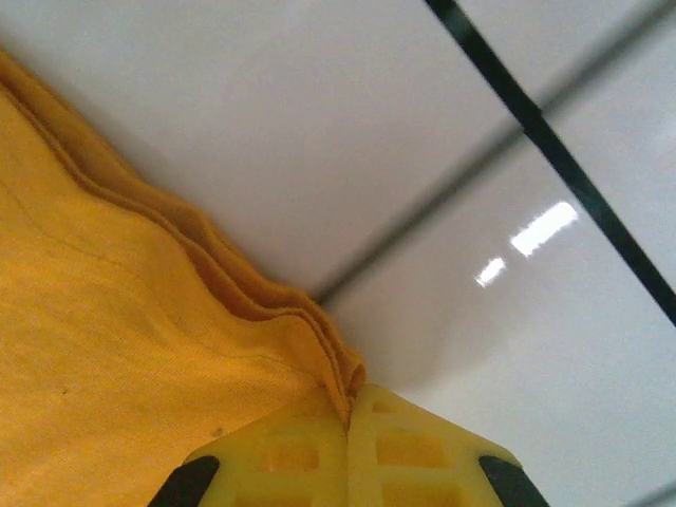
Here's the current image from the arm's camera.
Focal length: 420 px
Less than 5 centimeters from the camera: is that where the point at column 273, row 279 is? no
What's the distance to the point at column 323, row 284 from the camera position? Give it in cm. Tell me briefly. Looks like 8.9 centimeters.
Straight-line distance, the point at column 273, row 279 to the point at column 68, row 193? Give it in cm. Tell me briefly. About 4.2 centimeters.
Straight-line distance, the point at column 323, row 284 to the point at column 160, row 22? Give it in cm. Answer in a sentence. My estimate is 5.7 centimeters.
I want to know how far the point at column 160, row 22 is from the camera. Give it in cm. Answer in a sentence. The depth is 7.3 centimeters.
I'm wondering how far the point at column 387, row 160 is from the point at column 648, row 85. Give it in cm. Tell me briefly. roughly 4.7 centimeters
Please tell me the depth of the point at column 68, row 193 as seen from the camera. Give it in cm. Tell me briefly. Close to 7.8 centimeters.
